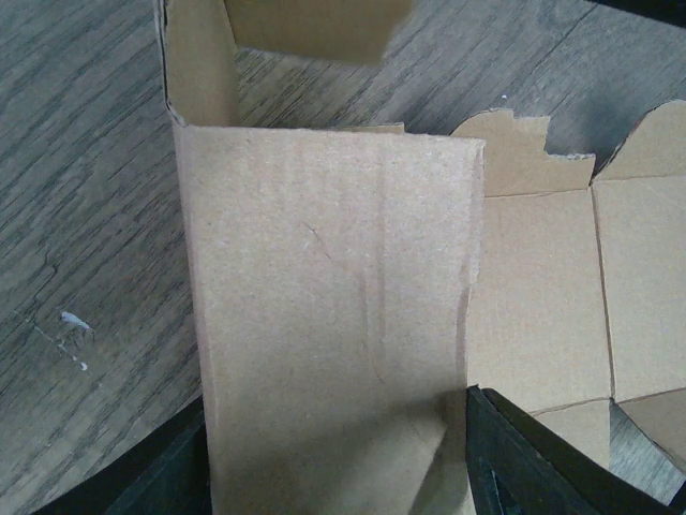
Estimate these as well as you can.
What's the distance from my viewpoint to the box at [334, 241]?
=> Around 7.9 cm
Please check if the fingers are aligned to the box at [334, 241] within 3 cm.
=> Nope
